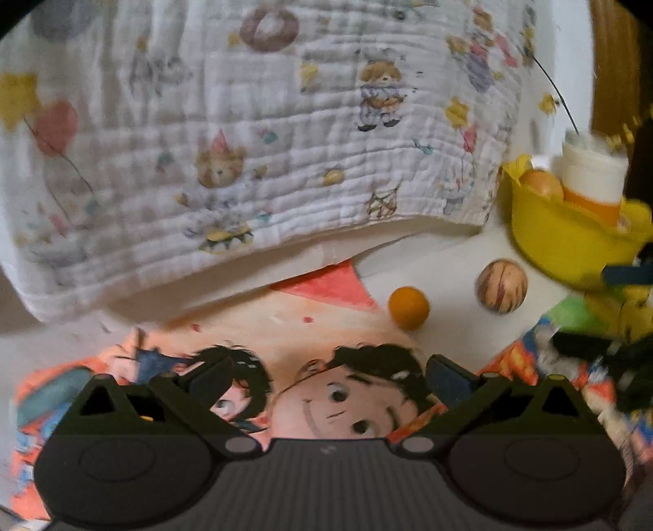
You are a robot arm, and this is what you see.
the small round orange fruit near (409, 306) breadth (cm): 3.1
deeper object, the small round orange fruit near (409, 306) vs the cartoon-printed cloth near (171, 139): small round orange fruit
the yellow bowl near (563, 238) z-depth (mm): 229
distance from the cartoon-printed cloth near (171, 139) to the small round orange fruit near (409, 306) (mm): 201
